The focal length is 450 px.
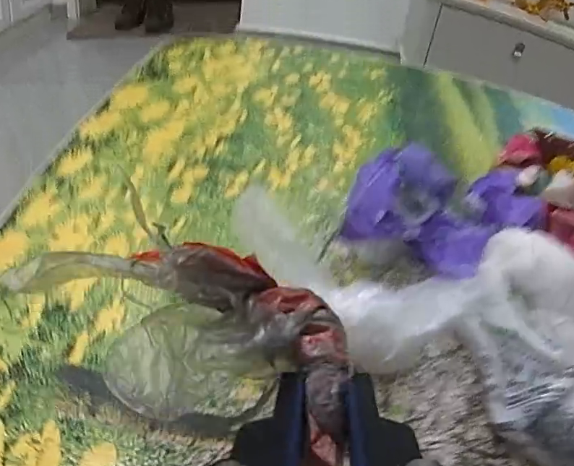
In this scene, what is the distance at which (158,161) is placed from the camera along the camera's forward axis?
273 millimetres

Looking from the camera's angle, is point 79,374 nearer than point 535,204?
Yes

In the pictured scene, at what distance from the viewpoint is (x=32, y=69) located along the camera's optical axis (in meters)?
1.484

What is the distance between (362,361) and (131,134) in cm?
22.5

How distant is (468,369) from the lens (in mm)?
179

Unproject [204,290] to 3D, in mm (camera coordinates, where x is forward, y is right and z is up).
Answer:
(137, -26, -18)

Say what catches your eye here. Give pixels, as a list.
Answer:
- crumpled clear-and-red wrapper [261, 318]

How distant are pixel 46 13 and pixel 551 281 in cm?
253.2

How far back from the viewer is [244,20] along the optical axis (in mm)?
1561

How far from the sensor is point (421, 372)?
0.178 m

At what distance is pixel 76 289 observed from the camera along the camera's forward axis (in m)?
0.197

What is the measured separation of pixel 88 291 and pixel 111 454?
0.267 feet

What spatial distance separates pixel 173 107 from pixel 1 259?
0.574ft

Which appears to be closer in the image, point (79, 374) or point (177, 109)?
point (79, 374)

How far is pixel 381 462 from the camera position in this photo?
78 millimetres

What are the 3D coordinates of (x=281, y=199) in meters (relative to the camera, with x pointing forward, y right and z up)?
(0.253, -0.003, 0.019)

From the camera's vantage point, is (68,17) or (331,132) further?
(68,17)

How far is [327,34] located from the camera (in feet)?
5.053
